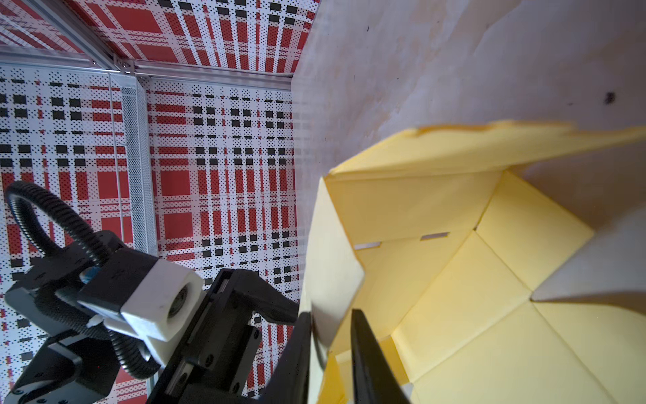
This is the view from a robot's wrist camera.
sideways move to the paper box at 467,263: Right: 9 centimetres
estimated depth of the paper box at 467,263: 14 centimetres
